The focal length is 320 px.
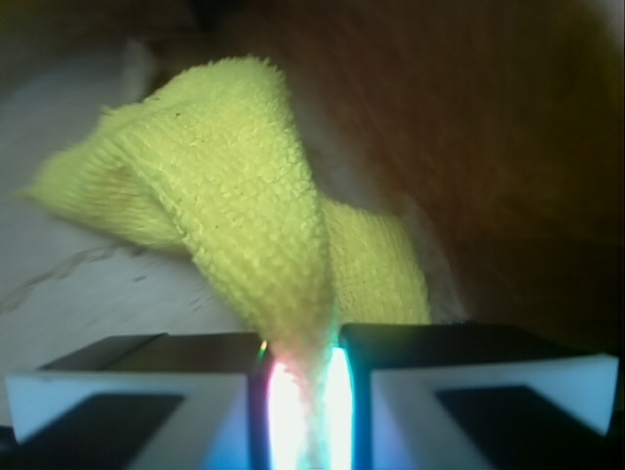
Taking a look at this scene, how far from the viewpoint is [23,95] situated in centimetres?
11.7

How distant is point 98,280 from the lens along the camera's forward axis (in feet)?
0.37

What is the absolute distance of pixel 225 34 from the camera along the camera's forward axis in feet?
0.43

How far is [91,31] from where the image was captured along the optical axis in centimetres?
11.9

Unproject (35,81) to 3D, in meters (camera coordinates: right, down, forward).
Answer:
(-0.104, -0.063, 0.117)

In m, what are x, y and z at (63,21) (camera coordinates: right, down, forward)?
(-0.092, -0.085, 0.114)

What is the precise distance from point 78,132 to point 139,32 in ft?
0.16

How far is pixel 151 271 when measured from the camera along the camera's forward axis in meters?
0.12

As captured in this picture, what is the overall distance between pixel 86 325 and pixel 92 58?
10.3 cm

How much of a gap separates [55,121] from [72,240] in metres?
0.05

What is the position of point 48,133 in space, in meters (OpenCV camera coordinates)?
(-0.098, -0.041, 0.119)

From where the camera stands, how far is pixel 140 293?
11.4 cm

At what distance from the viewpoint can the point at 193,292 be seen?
118mm

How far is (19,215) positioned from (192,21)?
10.4 cm

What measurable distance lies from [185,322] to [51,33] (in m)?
0.12

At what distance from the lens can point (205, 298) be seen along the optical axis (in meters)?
0.12

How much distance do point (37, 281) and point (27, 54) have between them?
89 millimetres

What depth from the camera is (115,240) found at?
0.384 feet
